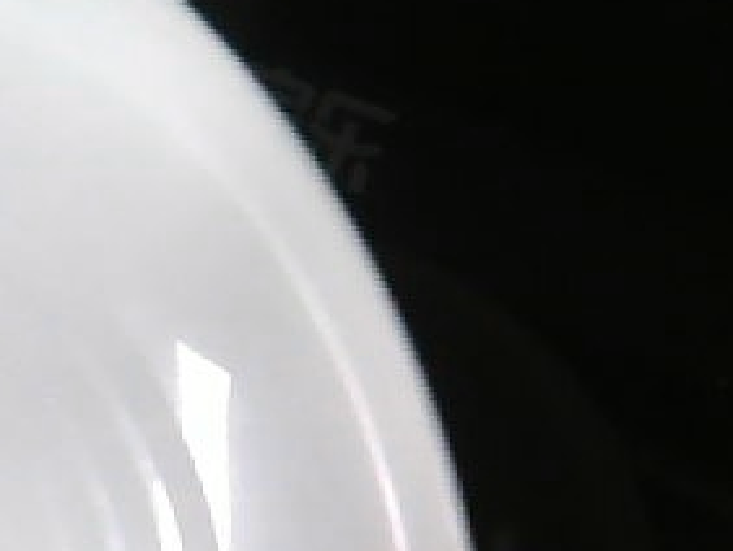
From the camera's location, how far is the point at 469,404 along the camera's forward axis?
0.195 m

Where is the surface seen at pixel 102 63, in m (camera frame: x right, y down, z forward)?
(-0.027, -0.022, 0.137)

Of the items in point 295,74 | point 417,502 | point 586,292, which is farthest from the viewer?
point 295,74

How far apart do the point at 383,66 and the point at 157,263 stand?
8.8 cm

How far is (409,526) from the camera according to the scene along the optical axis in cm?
11.9

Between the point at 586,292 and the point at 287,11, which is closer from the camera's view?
the point at 586,292

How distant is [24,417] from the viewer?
137 millimetres

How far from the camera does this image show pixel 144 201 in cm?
13.5

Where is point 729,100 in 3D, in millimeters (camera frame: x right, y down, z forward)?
(55, -27, 192)

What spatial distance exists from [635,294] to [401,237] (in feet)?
0.126

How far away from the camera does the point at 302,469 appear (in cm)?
12.6

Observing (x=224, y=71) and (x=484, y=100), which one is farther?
(x=484, y=100)

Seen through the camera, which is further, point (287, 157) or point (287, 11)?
point (287, 11)

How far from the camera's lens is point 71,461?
0.135 m

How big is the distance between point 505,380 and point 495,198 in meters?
0.029

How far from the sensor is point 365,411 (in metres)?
0.124

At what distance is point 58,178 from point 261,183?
2.3cm

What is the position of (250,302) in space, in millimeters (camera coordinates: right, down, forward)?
(-12, 3, 130)

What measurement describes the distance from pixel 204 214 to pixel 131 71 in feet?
0.056

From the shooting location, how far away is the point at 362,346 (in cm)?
12.5

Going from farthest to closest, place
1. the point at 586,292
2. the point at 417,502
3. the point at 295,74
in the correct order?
the point at 295,74 > the point at 586,292 > the point at 417,502

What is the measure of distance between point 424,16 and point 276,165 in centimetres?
8.9

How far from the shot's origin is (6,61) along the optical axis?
0.458ft
